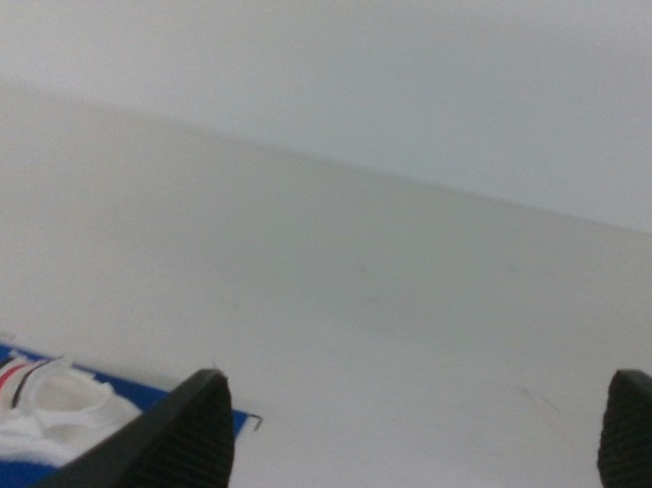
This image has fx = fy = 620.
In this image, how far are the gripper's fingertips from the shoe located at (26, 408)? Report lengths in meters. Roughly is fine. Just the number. 0.32
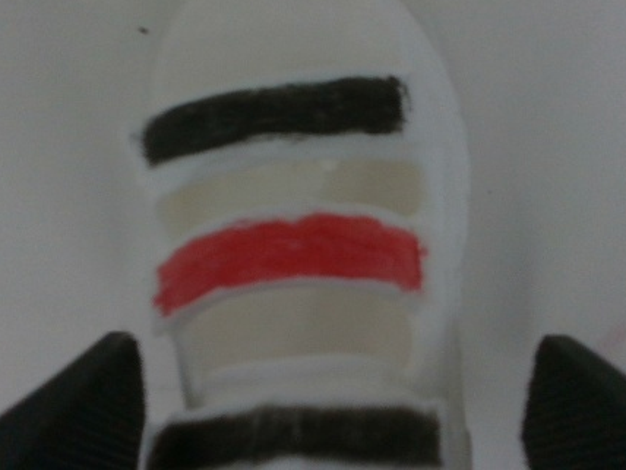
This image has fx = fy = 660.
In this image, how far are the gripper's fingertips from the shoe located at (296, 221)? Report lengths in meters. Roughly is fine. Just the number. 0.04
